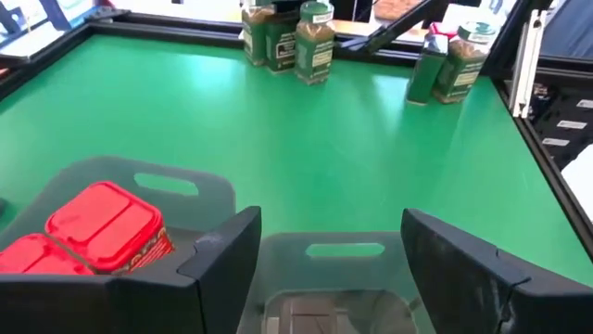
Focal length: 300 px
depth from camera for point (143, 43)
Depth: 54.2 cm.
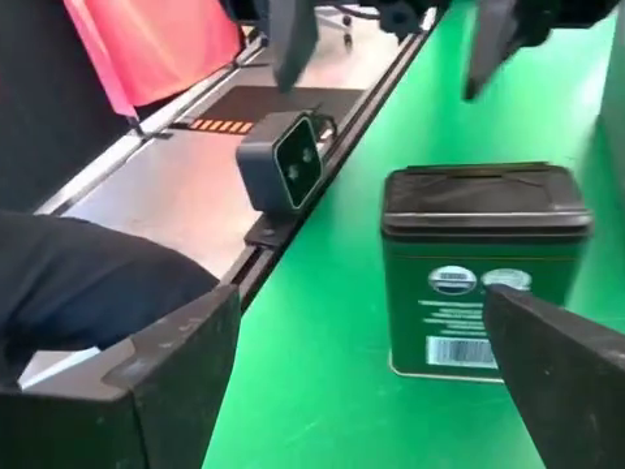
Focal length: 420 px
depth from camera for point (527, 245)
Depth: 11.6 cm.
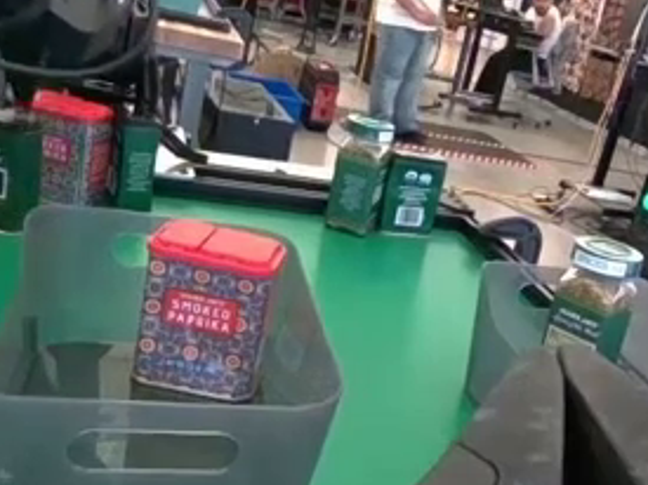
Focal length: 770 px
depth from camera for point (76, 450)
Depth: 30.0 cm.
